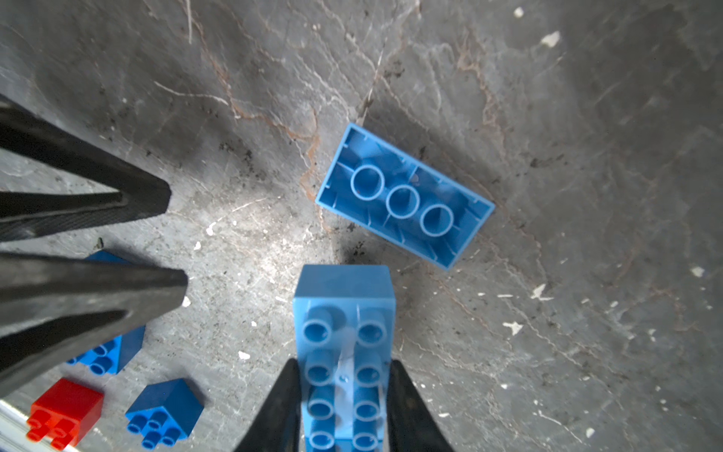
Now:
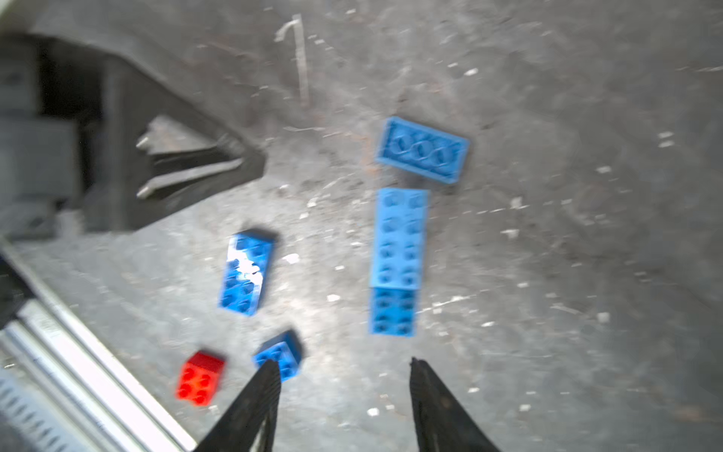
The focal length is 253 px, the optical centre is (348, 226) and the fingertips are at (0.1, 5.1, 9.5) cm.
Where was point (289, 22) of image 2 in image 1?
out of view
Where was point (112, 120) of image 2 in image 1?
out of view
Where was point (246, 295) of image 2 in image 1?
[102, 355]
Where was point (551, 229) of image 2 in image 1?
[574, 333]
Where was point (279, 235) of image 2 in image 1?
[157, 265]
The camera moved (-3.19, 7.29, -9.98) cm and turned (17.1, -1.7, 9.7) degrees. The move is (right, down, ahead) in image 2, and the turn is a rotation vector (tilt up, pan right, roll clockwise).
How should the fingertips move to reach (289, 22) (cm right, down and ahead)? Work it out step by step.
Same point in image 1: out of view, so can't triangulate
Depth ≈ 21.3 cm
Right of the camera ≈ -4.9 cm
Down from the camera ≈ -16.1 cm
From the fingertips = (right, down, depth) - fingertips = (-4.9, -16.1, 21.3) - (0.1, 5.1, 9.5) = (-5.0, -21.2, 11.8) cm
Between the fingers? no
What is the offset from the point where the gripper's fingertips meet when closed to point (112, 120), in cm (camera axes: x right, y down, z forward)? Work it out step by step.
Same point in image 1: out of view, so can't triangulate
Depth ≈ 10.0 cm
Right of the camera ≈ -9.3 cm
Down from the camera ≈ -3.9 cm
From the fingertips = (right, down, depth) - fingertips = (-9.3, -3.9, 10.0) - (0.1, 5.1, 9.5) = (-9.4, -9.0, 0.5) cm
Between the fingers? no
